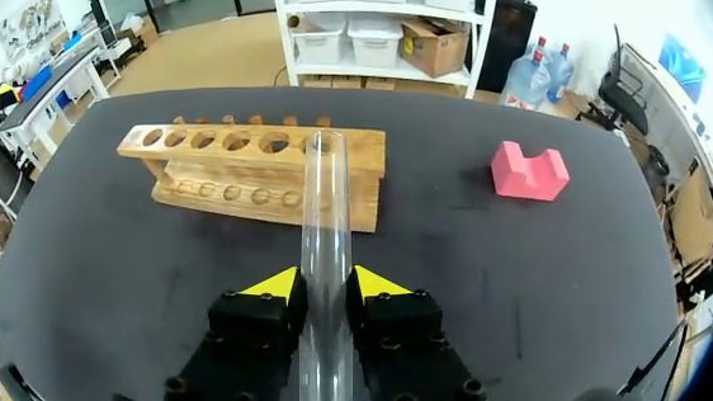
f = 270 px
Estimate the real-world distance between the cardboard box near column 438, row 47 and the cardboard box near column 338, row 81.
667 millimetres
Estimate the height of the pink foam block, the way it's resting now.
42 millimetres
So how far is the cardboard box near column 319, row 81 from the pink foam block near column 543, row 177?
1589 millimetres
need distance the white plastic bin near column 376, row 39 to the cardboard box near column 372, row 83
313 millimetres
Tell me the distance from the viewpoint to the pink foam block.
217 millimetres
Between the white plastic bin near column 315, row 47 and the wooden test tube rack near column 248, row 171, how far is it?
1420 millimetres
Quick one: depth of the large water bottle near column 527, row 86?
1183 millimetres
